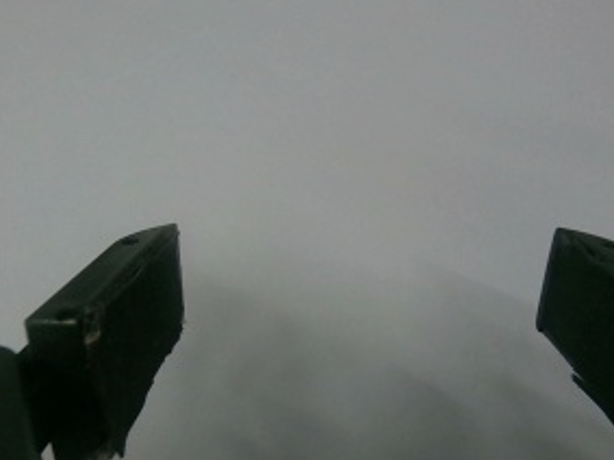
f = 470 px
Please tell me whether the spot at pixel (300, 294) or the spot at pixel (37, 68) is farther from the camera. Tell me briefly.
=> The spot at pixel (37, 68), I'd say.
I want the one farther from the camera, the spot at pixel (178, 87) or the spot at pixel (604, 200). Tell me briefly.
=> Looks like the spot at pixel (178, 87).
how far the spot at pixel (211, 287) from the spot at pixel (37, 68)
In cm, please. Tell me briefly.
=> It comes to 15.2 cm.
What distance is the spot at pixel (589, 192) from the camera at in cm? Tell me briefly.
=> I'd estimate 18.3 cm.
